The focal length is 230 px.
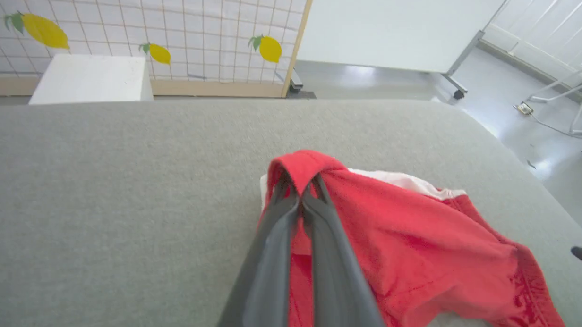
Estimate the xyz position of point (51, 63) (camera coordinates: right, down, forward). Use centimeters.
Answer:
(-61.0, -25.4, 54.9)

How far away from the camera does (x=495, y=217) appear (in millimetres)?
298

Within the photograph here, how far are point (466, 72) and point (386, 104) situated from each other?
1940 mm

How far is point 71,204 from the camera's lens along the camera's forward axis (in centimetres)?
17.7

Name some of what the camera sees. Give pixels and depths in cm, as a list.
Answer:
- lemon-patterned grid panel (132, 33): 59.1 cm

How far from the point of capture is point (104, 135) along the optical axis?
0.23 metres

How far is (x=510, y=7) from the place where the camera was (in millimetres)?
2165

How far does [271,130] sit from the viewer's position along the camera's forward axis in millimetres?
291

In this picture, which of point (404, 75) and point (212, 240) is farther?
point (404, 75)

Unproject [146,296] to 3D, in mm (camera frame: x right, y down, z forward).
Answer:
(-97, 89, 155)

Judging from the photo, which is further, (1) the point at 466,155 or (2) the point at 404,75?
(2) the point at 404,75

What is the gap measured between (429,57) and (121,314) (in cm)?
159.1

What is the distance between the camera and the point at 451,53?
50.89 inches

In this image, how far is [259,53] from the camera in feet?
2.45

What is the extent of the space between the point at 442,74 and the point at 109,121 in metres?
1.74

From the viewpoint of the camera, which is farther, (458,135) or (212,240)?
(458,135)

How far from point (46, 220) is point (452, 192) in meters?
0.38

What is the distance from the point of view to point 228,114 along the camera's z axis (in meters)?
0.29
